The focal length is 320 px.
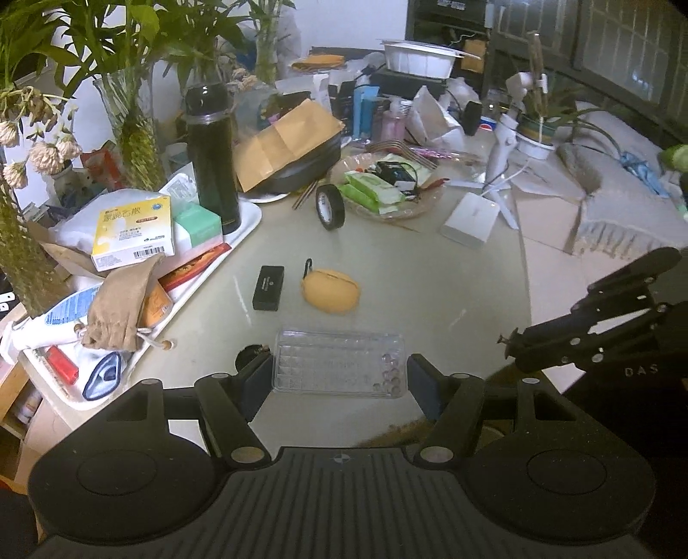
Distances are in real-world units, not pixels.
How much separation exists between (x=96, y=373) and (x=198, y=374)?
0.383 feet

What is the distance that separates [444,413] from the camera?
0.079m

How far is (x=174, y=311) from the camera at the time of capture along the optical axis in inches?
13.85

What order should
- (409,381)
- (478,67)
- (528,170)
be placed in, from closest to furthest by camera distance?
(409,381) → (478,67) → (528,170)

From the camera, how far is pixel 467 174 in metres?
0.673

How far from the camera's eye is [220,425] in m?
0.070

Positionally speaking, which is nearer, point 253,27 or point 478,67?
point 253,27

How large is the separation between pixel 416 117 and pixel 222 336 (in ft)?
2.261

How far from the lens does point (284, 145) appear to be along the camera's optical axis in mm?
509

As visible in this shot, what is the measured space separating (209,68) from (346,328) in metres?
0.557

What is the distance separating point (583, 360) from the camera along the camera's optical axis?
0.476 ft

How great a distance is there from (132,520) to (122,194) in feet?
1.669

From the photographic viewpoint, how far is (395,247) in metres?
0.490

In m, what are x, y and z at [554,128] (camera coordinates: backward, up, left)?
(-1.268, 0.841, -1.133)

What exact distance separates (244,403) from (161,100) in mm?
1145

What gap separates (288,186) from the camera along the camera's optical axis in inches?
21.38

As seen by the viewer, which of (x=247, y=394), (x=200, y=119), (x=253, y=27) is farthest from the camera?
(x=253, y=27)

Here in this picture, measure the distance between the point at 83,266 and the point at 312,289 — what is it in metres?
0.304

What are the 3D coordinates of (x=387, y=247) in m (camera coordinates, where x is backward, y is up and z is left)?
(-0.490, 0.061, -0.071)

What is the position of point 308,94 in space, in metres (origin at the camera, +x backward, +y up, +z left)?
(-0.652, 0.451, 0.077)

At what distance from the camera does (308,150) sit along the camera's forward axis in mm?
492

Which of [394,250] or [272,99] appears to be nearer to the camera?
[394,250]
